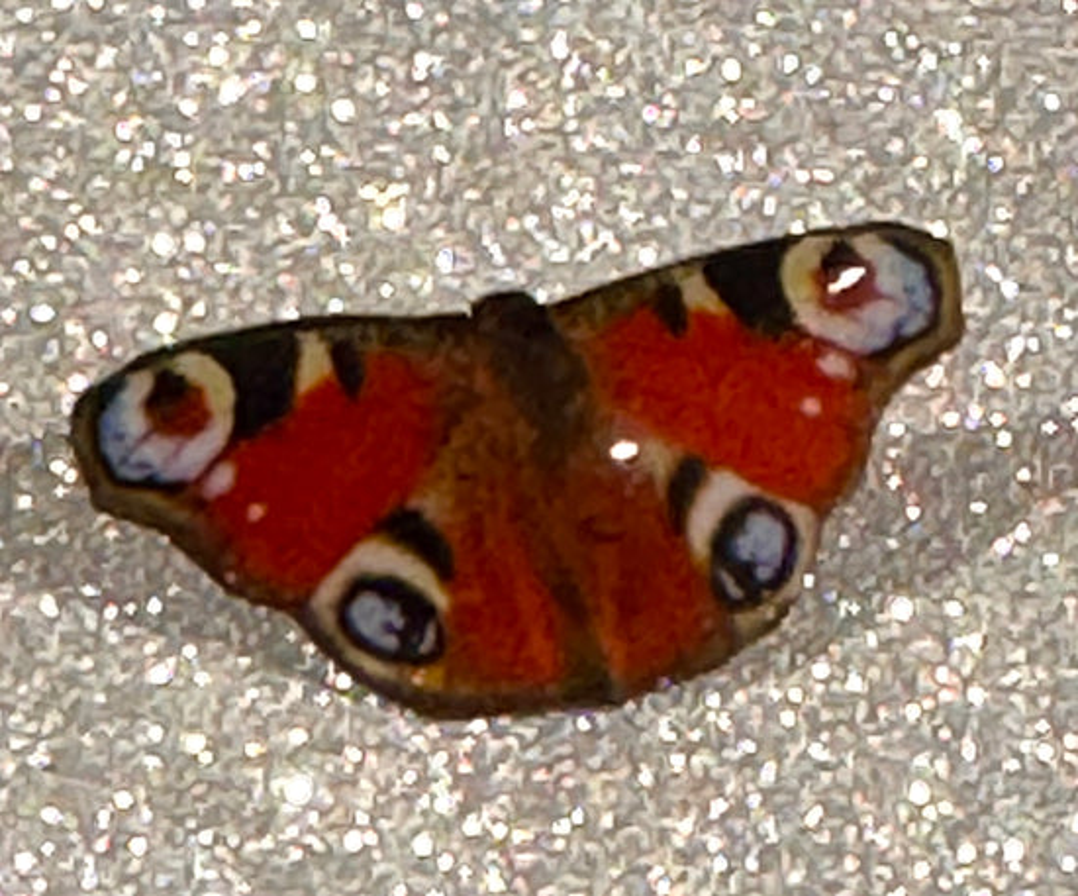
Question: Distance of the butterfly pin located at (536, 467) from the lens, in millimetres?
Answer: 113

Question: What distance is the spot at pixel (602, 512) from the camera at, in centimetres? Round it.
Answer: 11

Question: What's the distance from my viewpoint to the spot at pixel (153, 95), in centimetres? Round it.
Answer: 12

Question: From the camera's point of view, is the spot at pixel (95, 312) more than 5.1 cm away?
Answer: Yes

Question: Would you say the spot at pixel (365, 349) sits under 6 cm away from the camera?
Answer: No

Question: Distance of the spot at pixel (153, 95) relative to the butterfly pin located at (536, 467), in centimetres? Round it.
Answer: 2

